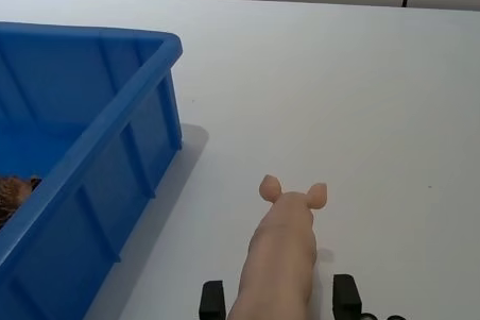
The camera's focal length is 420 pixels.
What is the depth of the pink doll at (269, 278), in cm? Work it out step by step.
Physical span: about 2.8 cm
Endpoints: (242, 275), (312, 284)
Span in the image = sqrt((312 - 242)^2 + (284 - 275)^2) = 71 px
Distance = focal length * physical span / span in the image = 420 * 2.8 / 71 = 16.6 cm
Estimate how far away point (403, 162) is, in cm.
27.3
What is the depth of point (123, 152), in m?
0.209
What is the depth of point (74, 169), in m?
0.165
